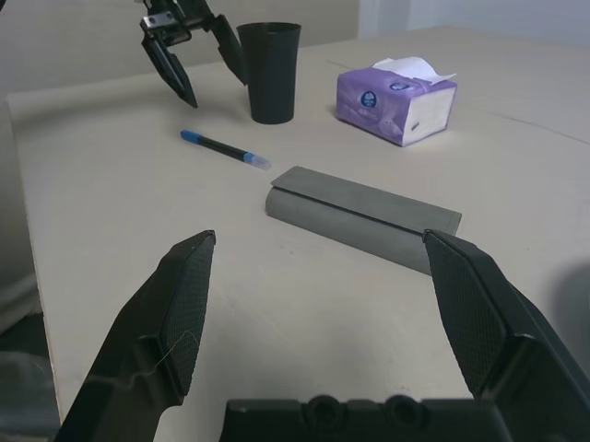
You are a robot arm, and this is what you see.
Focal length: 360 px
[INFO] the spot at pixel (x=119, y=127) z-depth: 50.9 centimetres.
[INFO] distance camera to the spot at pixel (x=38, y=273): 28.2 centimetres.
[INFO] the spot at pixel (x=220, y=395) depth: 20.6 centimetres.
[INFO] camera depth of the case at (x=364, y=216): 29.4 centimetres.
[INFO] camera-to-spot at pixel (x=31, y=298) distance: 118.2 centimetres.
[INFO] the spot at pixel (x=119, y=127) / the case at (x=364, y=216) distance: 39.1 centimetres.
[INFO] the spot at pixel (x=17, y=270) camera depth: 111.2 centimetres.
[INFO] nearest to cam (the spot at pixel (x=118, y=52)|the spot at pixel (x=464, y=319)): The spot at pixel (x=464, y=319).
